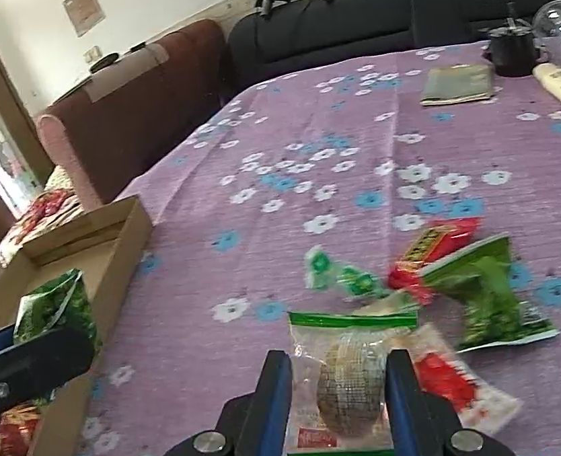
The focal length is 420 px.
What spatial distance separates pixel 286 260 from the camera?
0.979ft

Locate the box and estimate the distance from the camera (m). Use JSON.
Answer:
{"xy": [85, 257], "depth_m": 0.437}

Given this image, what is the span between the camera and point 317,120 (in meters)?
0.50

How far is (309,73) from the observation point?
2.292 ft

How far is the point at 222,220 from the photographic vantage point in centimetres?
38.5

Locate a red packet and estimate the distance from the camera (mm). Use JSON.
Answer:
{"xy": [431, 245], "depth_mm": 225}

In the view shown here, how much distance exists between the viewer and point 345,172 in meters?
0.36

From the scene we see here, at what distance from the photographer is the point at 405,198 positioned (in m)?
0.30

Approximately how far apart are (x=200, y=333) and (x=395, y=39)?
1.37 m

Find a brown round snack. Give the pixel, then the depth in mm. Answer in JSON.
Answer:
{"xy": [351, 384], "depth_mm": 107}

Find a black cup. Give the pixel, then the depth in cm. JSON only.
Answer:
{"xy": [511, 51], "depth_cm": 40.0}

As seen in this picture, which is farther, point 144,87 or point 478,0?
point 144,87

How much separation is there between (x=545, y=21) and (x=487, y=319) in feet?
1.41

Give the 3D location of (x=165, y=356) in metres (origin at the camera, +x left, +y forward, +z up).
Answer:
(0.081, 0.267, -0.086)

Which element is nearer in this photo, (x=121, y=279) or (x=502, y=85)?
(x=121, y=279)

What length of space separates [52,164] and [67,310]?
11.842 feet

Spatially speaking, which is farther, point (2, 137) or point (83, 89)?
point (2, 137)

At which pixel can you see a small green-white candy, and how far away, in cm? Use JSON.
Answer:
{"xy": [346, 277], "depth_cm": 23.4}

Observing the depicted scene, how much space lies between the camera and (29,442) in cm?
21.7

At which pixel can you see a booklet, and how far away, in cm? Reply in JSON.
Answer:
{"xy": [458, 85], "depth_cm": 42.7}

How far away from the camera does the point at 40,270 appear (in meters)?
0.46

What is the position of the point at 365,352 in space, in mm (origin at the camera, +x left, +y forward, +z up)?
(-23, 111, -35)

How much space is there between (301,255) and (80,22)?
106.84 inches
